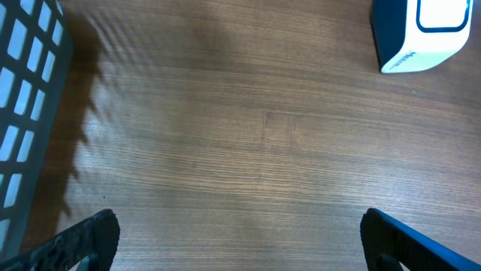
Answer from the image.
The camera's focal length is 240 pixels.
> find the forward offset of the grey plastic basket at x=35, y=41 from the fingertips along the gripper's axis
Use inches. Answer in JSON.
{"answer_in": 5.4}
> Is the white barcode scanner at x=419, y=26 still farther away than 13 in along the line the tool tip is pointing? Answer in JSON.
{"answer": false}
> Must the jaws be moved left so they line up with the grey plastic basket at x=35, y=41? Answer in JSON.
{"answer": true}
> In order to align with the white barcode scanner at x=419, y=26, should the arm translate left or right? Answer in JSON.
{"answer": "right"}
